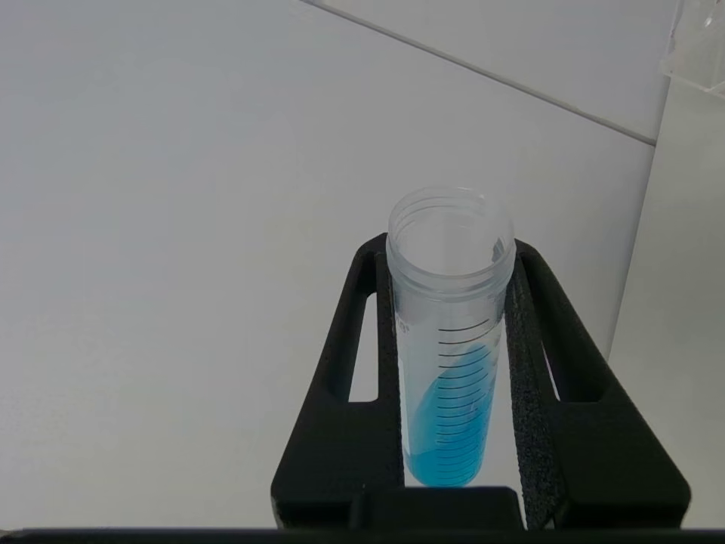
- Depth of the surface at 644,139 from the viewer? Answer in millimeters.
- Roughly 402 mm from the viewpoint.
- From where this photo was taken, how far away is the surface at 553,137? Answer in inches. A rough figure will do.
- The surface at 553,137 sits about 15 in away.
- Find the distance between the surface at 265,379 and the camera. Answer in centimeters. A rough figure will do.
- Somewhere near 34 cm.
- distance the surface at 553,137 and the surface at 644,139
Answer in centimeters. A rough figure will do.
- Roughly 9 cm.
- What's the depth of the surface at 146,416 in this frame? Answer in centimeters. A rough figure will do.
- Roughly 33 cm from the viewpoint.
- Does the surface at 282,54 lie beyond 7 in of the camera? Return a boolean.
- True
